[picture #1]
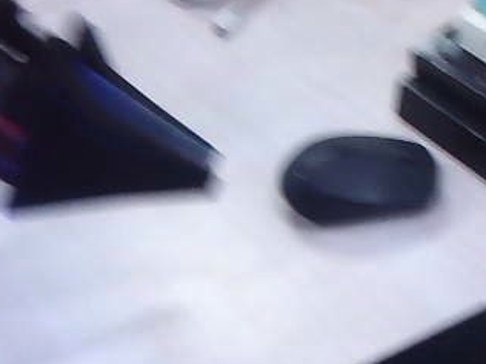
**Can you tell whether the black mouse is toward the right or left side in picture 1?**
Right

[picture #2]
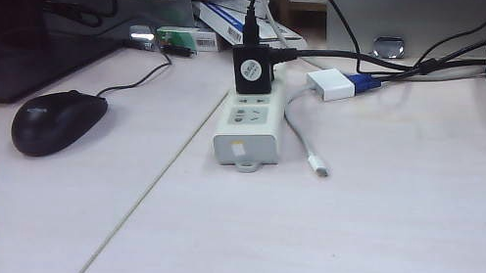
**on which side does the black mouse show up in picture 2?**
Left

